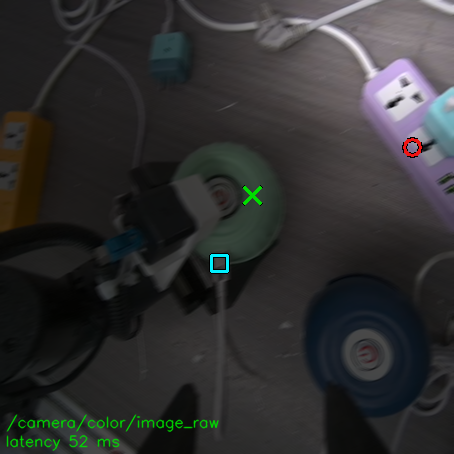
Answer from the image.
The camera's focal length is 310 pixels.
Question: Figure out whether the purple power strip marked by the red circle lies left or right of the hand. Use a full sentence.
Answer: To line up with the purple power strip marked by the red circle, the gripper must shift right.

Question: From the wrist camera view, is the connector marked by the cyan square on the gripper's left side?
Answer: yes

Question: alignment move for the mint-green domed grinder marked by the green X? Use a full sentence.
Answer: For the TCP to aim directly at the mint-green domed grinder marked by the green X, the required in-plane correction is 12 mm to the left and 9 mm up.

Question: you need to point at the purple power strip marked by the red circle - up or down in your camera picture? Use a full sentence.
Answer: Pointing the TCP at the purple power strip marked by the red circle means moving it in the image up.

